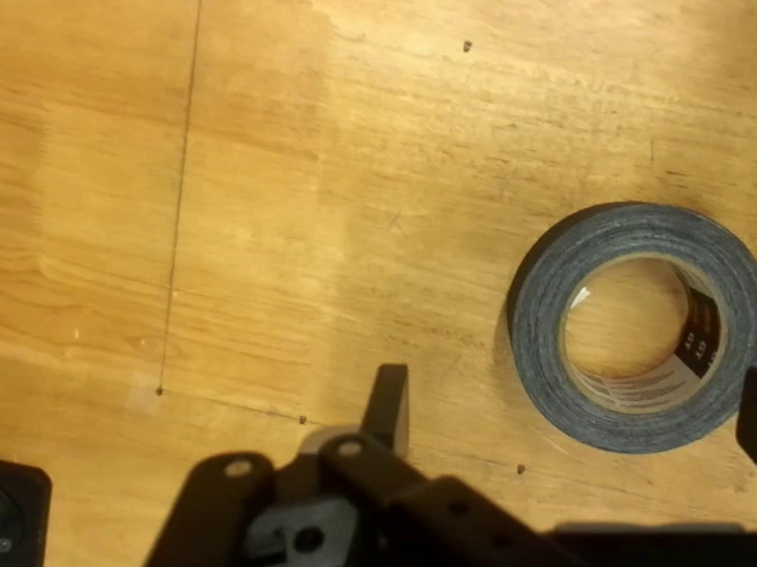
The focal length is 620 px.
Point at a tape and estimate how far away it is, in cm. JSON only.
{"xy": [645, 413], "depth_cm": 31.5}
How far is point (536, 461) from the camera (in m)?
0.374
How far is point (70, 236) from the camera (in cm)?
35.5
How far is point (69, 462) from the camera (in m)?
0.384
